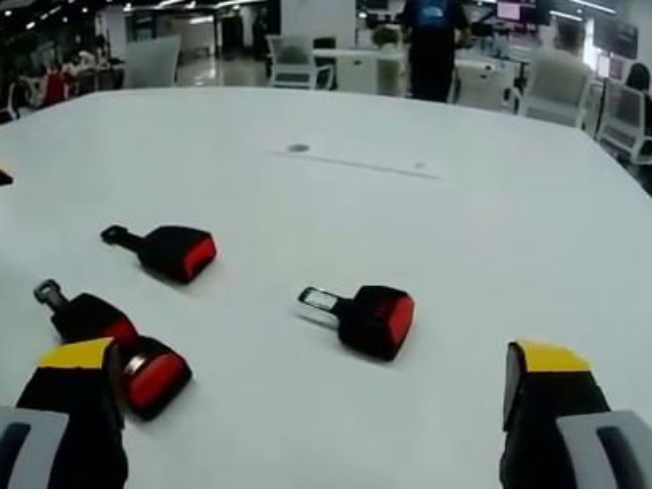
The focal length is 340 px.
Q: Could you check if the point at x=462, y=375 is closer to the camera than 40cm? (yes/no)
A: Yes
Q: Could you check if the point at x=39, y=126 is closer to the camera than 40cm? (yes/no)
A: No
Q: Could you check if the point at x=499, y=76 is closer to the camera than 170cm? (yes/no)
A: No
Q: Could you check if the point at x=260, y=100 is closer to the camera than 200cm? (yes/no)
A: Yes
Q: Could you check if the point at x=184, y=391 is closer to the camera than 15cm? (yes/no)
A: No
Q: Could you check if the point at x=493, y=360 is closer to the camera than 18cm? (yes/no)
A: No
